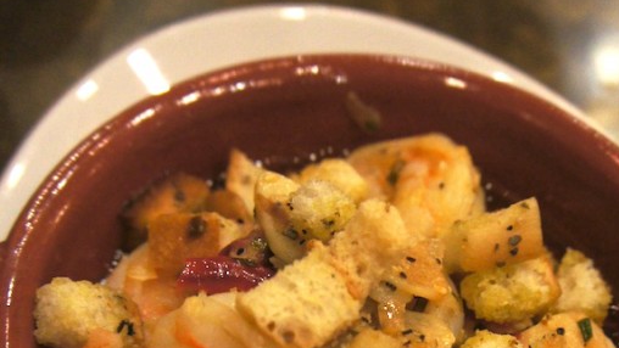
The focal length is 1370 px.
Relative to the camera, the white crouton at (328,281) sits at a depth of twenty-four centimetres.
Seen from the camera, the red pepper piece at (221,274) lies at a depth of twenty-six centimetres.
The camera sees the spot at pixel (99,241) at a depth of twenty-nine centimetres.
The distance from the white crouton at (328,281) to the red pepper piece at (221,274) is three centimetres.
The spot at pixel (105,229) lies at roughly twenty-nine centimetres from the camera.
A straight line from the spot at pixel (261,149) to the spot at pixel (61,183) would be five centimetres long.
